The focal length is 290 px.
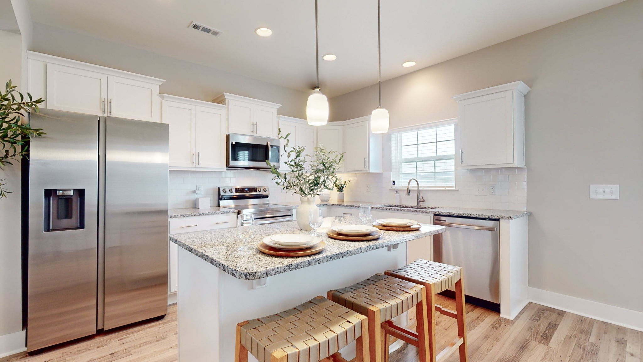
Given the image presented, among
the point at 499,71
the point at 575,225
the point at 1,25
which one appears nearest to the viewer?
the point at 1,25

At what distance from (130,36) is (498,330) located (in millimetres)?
4477

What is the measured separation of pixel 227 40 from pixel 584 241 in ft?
13.3

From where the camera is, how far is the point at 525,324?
2459 mm

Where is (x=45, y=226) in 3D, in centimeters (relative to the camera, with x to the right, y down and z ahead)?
(-207, 34, 217)

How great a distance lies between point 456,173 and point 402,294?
251 centimetres

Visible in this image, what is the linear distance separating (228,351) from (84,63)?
9.41 ft

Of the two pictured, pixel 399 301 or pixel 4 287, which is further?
pixel 4 287

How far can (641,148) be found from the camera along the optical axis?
7.80ft

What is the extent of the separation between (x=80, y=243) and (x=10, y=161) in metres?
0.76

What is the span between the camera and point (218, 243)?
150cm

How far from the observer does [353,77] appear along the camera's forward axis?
4242mm

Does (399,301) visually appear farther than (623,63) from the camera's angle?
No

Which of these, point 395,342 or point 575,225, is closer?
point 395,342

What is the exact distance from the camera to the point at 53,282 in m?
2.17

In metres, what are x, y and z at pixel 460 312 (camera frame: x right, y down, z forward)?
(0.90, 0.85, 1.87)

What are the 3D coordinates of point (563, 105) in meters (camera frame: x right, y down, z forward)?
(2.33, -0.73, 2.77)

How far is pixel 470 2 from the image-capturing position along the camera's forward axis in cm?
246

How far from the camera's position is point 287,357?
0.97 meters

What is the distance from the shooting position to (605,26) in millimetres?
2570

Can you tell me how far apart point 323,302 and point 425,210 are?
2.11m

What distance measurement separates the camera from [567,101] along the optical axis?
2752mm

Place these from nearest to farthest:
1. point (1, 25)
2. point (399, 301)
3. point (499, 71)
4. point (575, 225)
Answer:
point (399, 301)
point (1, 25)
point (575, 225)
point (499, 71)
